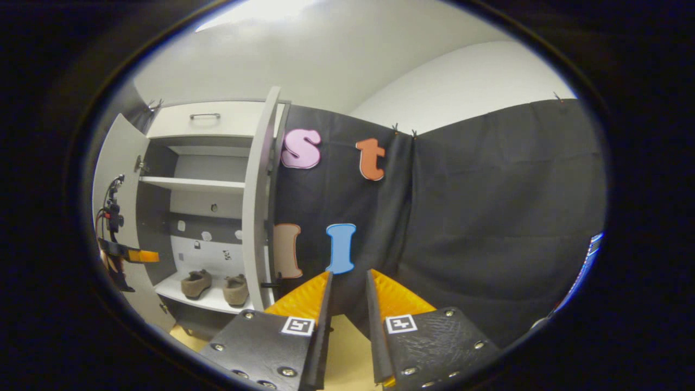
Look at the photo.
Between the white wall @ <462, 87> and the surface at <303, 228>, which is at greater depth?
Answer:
The white wall @ <462, 87>.
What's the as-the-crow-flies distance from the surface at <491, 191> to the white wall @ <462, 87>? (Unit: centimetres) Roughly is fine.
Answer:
Approximately 111cm.
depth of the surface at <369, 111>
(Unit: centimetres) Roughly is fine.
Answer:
Approximately 197cm.
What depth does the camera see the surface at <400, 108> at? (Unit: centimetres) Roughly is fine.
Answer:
Approximately 152cm.
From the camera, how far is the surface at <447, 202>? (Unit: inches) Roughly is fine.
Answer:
Approximately 32in.
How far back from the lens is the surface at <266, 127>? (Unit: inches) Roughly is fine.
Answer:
Approximately 9in.
